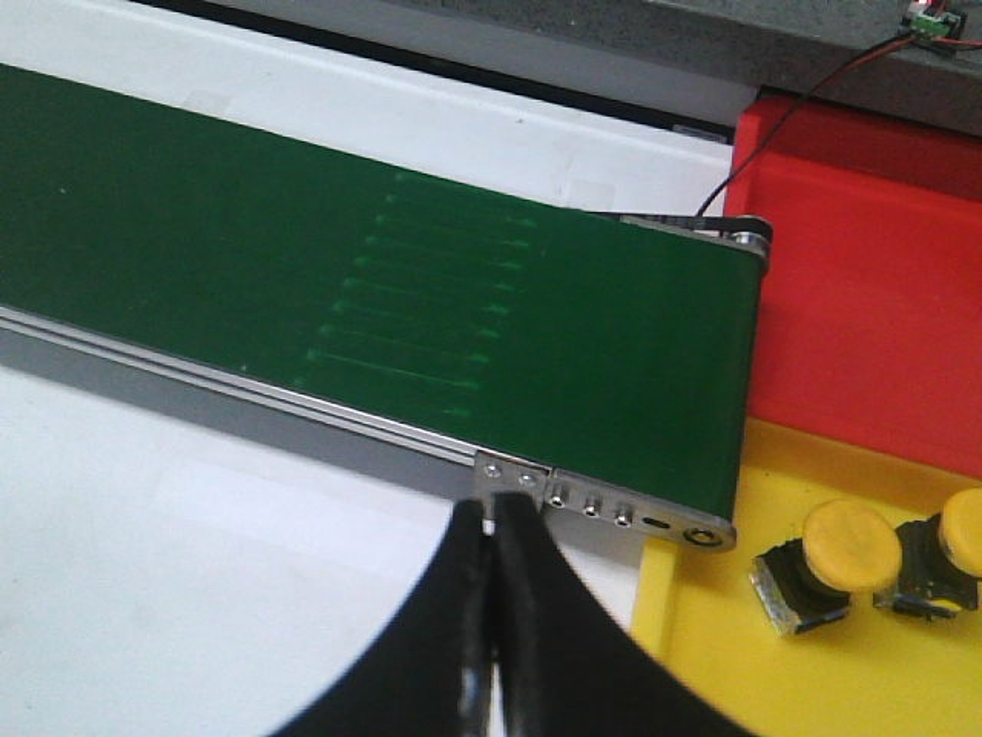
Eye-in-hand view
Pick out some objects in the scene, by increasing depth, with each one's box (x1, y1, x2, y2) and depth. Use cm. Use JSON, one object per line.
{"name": "yellow bin", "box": [632, 419, 982, 737], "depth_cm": 34.9}
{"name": "green conveyor belt", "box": [0, 68, 764, 519], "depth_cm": 35.7}

